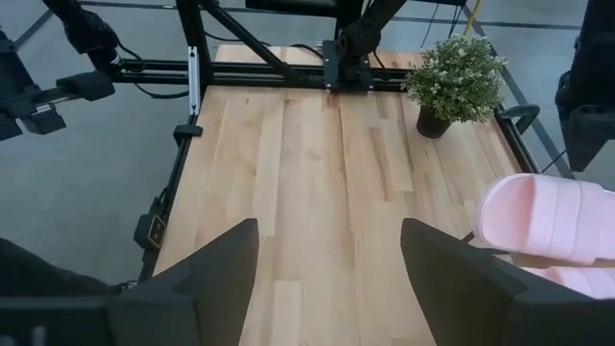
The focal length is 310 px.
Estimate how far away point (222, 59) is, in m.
0.857
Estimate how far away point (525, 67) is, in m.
2.376
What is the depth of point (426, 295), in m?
0.091
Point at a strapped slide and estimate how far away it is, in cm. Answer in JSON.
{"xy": [545, 214], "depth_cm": 37.3}
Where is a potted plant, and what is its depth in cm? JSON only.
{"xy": [454, 85], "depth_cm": 56.4}
